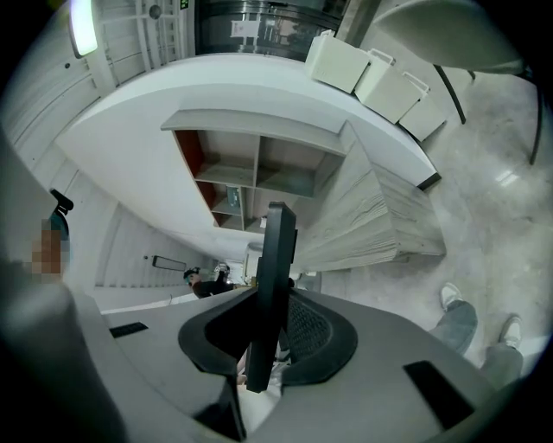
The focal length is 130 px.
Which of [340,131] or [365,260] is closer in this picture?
[365,260]

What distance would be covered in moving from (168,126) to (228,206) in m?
0.606

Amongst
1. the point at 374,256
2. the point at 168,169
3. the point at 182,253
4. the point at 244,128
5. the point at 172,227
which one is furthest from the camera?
the point at 182,253

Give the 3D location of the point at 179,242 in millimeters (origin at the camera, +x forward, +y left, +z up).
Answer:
(2841, 2383, -560)

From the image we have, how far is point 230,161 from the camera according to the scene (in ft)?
2.036

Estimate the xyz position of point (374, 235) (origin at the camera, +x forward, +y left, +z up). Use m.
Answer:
(0.249, -0.222, -0.034)

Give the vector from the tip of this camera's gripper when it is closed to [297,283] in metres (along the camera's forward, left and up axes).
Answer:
(1.709, -0.349, -0.880)

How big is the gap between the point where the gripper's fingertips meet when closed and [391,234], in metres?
0.257

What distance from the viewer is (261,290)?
9.0cm

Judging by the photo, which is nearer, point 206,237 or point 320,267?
point 320,267

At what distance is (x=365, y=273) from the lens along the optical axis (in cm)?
102.1

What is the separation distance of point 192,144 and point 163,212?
4.344 feet

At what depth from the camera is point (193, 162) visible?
1.716 feet

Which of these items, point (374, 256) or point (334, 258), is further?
point (334, 258)

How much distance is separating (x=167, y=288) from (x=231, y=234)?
2.402 meters

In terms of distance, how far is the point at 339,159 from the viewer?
42.7cm

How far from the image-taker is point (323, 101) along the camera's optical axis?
1.125ft

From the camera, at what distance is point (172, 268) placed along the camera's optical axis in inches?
87.39

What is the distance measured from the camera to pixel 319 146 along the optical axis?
37.7 centimetres

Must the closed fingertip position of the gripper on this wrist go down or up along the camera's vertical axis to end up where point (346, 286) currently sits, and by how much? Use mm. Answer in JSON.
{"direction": "down", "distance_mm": 659}

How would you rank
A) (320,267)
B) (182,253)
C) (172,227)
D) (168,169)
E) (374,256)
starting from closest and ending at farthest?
(374,256), (320,267), (168,169), (172,227), (182,253)

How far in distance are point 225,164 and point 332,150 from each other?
1.641 ft

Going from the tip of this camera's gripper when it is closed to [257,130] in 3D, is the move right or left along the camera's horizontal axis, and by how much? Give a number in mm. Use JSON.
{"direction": "left", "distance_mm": 46}

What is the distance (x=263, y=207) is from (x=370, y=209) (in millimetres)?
822

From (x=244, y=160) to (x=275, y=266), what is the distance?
2.095 ft

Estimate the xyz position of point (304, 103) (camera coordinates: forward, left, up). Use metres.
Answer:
(0.359, -0.104, 0.404)

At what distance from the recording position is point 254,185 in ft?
1.898
